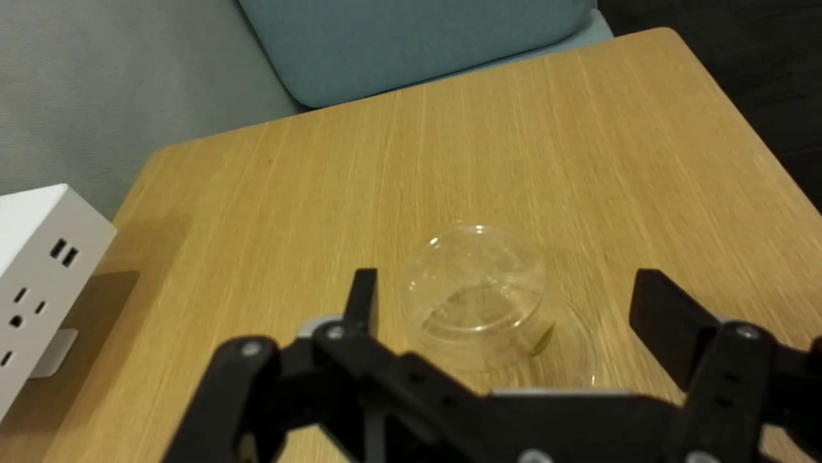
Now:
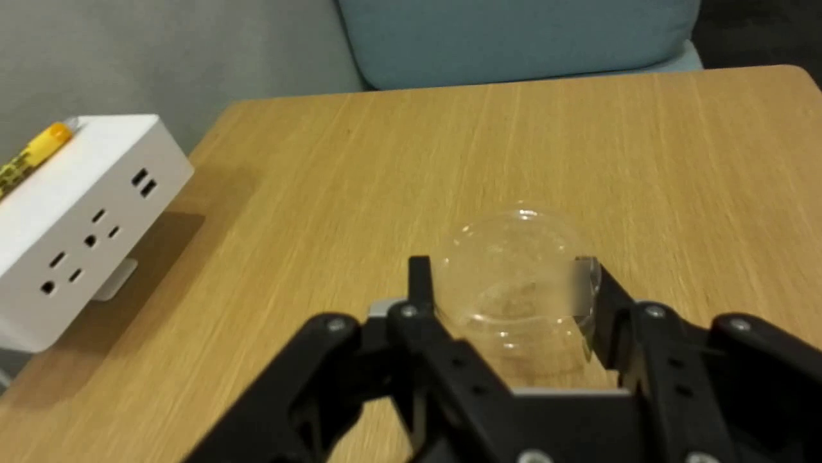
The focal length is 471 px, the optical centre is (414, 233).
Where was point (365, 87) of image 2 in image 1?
[296, 107]
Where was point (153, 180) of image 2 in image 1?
[73, 248]
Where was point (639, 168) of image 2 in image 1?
[538, 147]
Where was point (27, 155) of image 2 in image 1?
out of view
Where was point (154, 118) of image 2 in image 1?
[64, 187]
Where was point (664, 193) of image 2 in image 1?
[561, 168]
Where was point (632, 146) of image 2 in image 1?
[530, 128]
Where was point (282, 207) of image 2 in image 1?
[214, 247]
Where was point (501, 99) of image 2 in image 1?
[408, 103]
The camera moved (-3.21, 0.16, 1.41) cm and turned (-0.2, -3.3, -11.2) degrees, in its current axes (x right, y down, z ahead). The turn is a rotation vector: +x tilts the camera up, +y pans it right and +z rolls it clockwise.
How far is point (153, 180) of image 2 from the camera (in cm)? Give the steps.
Same point in image 1: (73, 248)
Lens distortion: small
Without the rotation = (73, 248) rotated by (0.2, 3.3, 11.2) degrees = (116, 184)
Disparity in x = 116 − 153 = -37 px
Pixels from centre = 116 − 414 = -298 px
Depth = (focal length × move right − pixels from centre × move ahead) ÷ disparity = (471 × (-3.21) − (-298) × 1.41) ÷ (-37) = (-1511.91 − (-420.18)) ÷ (-37) = -1091.73 ÷ (-37) = 29.5 cm
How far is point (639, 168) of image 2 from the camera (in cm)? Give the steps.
Same point in image 1: (538, 147)
Lens distortion: small
Without the rotation = (538, 147) rotated by (0.2, 3.3, 11.2) degrees = (582, 173)
Disparity in x = 582 − 639 = -57 px
Pixels from centre = 582 − 414 = 168 px
Depth = (focal length × move right − pixels from centre × move ahead) ÷ disparity = (471 × (-3.21) − 168 × 1.41) ÷ (-57) = (-1511.91 − 236.88) ÷ (-57) = -1748.79 ÷ (-57) = 30.7 cm
